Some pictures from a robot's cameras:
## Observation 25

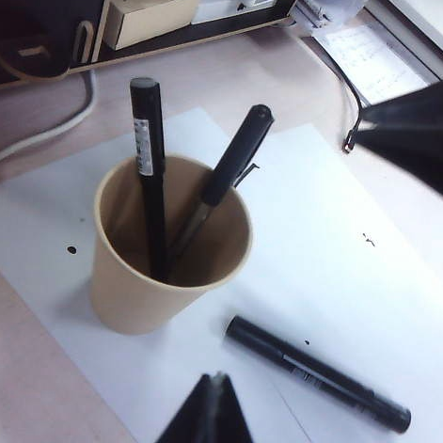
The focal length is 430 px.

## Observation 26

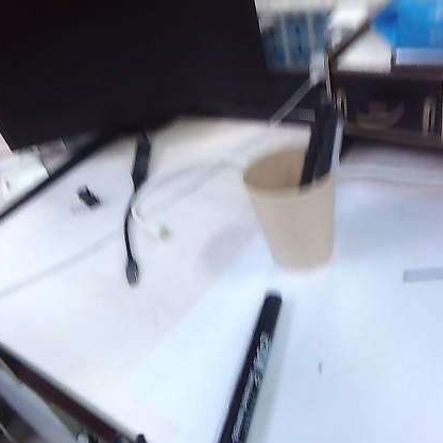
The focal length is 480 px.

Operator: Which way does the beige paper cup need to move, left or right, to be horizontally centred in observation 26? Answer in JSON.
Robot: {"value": "left"}
